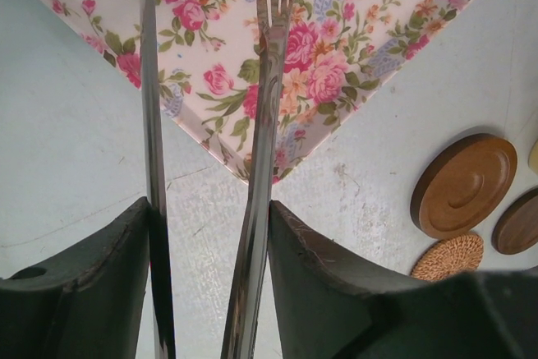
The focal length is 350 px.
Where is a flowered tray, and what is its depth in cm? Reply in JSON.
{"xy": [372, 10], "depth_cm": 22.5}
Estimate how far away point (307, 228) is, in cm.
10.9
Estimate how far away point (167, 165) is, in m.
0.236
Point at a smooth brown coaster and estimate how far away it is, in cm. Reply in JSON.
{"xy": [464, 182], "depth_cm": 32.8}
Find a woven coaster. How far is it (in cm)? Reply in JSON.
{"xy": [452, 256], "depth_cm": 38.1}
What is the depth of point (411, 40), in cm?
23.6
